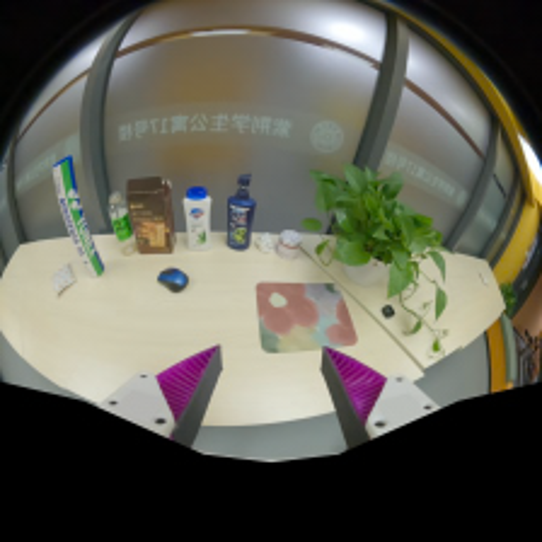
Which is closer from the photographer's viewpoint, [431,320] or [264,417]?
[264,417]

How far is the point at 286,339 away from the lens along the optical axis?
0.482m

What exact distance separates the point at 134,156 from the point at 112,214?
0.244 metres

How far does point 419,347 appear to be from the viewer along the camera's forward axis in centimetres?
51.3

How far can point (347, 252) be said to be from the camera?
1.534 ft

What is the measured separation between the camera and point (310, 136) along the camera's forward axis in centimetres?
59.6

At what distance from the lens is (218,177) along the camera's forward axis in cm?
66.5

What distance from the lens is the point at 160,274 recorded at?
0.519m

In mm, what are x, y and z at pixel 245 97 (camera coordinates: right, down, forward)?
(-78, -522, 476)

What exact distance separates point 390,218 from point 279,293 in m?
0.372

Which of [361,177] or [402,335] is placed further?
[402,335]

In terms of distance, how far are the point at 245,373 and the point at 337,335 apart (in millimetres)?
253

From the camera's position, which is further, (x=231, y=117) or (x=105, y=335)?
(x=231, y=117)

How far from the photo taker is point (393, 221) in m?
0.499

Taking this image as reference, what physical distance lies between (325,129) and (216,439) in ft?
5.069

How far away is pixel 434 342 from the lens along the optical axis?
1.681 feet

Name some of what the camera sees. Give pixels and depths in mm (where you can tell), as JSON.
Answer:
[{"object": "potted plant", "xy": [378, 228]}, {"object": "pale desk", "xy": [97, 327], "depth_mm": 390}, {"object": "small dark mouse", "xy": [173, 279], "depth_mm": 506}]

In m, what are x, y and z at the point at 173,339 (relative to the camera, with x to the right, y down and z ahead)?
(-0.225, 0.159, 0.429)
